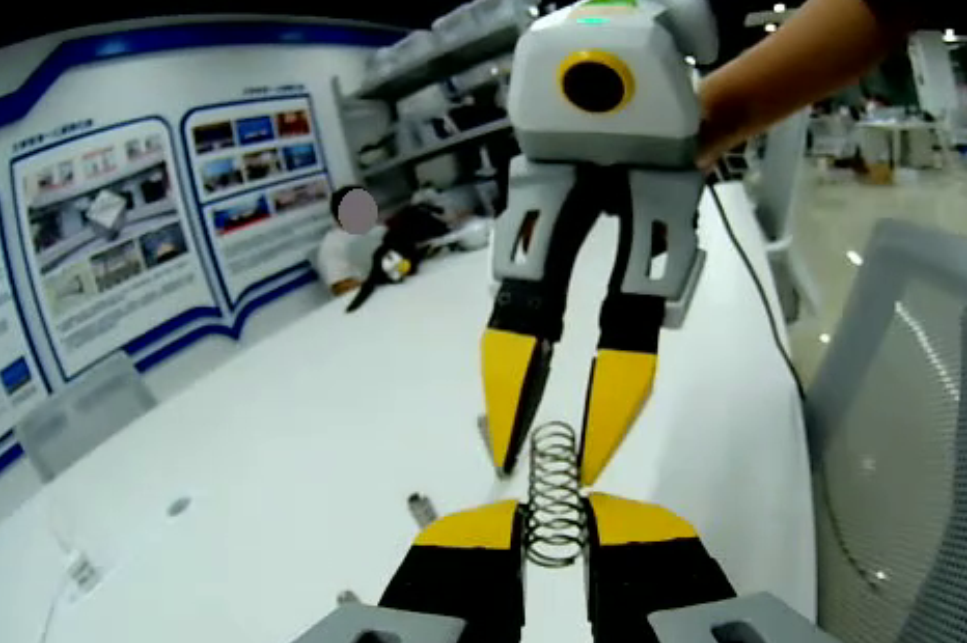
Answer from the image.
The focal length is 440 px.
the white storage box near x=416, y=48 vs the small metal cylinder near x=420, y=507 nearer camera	The small metal cylinder.
